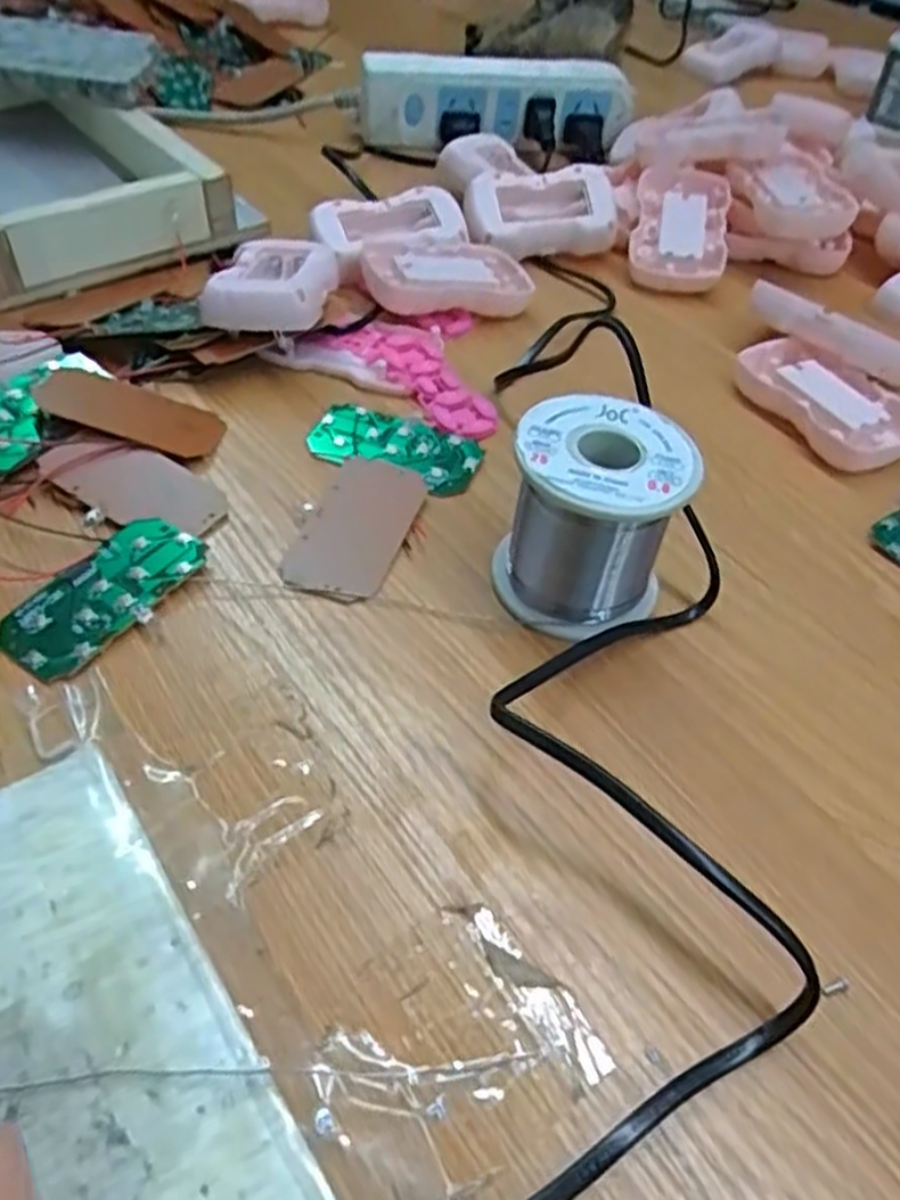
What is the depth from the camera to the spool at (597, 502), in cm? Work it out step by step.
Opposite edges: (581, 394), (581, 641)
True span across the line of sight ≈ 8.9 cm
Span in pixels = 641 − 394 = 247 px
Focal length ≈ 870 px
Depth = focal length × true span ÷ span in pixels = 870 × 8.9 ÷ 247 = 31.3 cm
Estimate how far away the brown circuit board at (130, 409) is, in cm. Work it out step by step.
Opposite edges: (41, 383), (220, 444)
True span across the line of sight ≈ 8.1 cm
Span in pixels = √((220 − 41)² + (444 − 383)²) = 189 px
Depth = focal length × true span ÷ span in pixels = 870 × 8.1 ÷ 189 = 37.3 cm
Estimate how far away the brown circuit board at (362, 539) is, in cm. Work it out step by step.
Opposite edges: (386, 462), (318, 594)
True span across the line of sight ≈ 5.9 cm
Span in pixels = √((386 − 318)² + (594 − 462)²) = 148 px
Depth = focal length × true span ÷ span in pixels = 870 × 5.9 ÷ 148 = 34.7 cm
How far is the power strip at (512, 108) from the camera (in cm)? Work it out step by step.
Opposite edges: (358, 101), (634, 111)
True span across the line of sight ≈ 19.4 cm
Span in pixels = √((634 − 358)² + (111 − 101)²) = 276 px
Depth = focal length × true span ÷ span in pixels = 870 × 19.4 ÷ 276 = 61.2 cm
